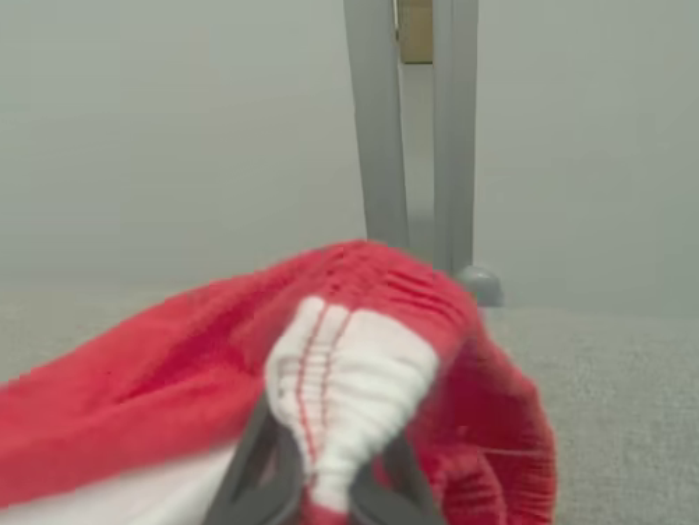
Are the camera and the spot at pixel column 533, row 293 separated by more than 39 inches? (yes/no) No.
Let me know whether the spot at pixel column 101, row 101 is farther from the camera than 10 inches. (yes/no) Yes.
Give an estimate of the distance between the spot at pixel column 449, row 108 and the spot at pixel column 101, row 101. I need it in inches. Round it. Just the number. 12
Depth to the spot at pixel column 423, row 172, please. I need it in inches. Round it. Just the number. 24
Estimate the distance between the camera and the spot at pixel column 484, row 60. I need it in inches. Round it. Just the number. 22
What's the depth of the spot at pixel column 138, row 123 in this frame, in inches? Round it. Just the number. 25
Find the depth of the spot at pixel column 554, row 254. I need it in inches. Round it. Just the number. 24
